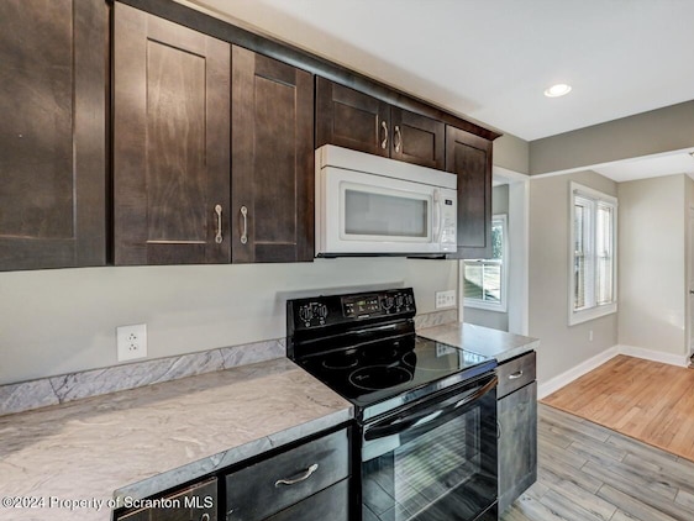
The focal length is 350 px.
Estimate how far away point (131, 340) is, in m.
1.330
